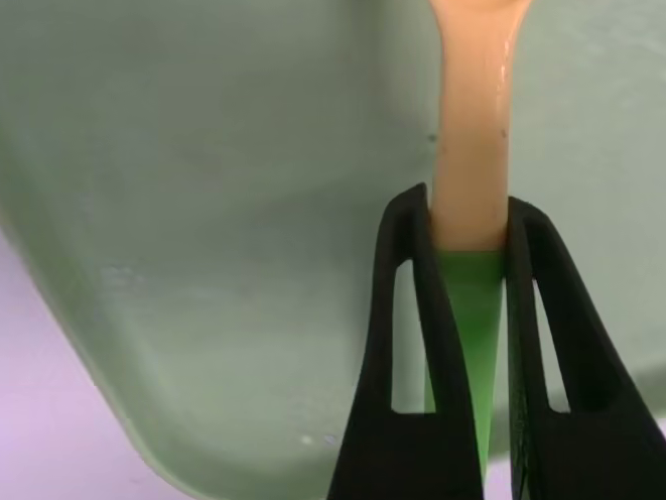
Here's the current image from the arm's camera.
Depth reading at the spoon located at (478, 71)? 12.0cm
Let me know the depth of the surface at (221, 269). 15.6cm
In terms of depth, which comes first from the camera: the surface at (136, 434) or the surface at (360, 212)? the surface at (360, 212)
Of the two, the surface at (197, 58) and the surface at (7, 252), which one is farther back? the surface at (7, 252)
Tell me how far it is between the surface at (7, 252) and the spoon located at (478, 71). 11.3cm
